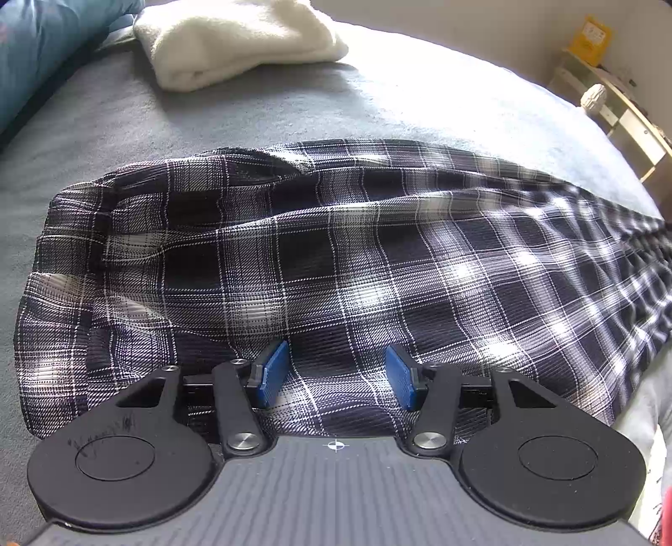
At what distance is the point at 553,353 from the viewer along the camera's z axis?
0.518ft

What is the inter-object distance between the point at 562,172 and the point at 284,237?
40.0cm

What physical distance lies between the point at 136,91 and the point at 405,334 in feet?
1.10

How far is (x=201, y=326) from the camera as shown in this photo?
0.13 metres

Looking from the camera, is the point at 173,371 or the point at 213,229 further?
the point at 213,229

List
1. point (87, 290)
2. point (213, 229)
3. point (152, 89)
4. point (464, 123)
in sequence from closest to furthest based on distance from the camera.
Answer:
1. point (87, 290)
2. point (213, 229)
3. point (152, 89)
4. point (464, 123)

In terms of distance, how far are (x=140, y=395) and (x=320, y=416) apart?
76mm

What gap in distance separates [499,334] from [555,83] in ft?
5.61

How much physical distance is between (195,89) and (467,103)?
0.34m

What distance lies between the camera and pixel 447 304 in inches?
6.54

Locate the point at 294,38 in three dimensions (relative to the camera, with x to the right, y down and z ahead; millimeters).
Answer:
(-46, -251, 258)

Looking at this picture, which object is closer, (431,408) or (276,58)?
(431,408)

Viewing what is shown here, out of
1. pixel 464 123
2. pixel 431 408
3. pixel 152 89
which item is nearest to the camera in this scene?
pixel 431 408

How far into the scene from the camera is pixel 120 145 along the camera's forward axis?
191 mm

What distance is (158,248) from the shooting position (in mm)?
132

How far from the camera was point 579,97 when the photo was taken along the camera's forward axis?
991 mm

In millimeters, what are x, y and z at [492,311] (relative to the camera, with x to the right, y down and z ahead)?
(91, 20, 171)

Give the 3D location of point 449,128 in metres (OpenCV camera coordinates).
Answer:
(0.118, -0.159, 0.295)

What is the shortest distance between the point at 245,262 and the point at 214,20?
26.7 centimetres

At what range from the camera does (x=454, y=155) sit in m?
0.24

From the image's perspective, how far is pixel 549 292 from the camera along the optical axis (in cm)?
19.2

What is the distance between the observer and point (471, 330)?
0.533 ft

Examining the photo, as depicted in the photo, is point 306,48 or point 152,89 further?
point 306,48
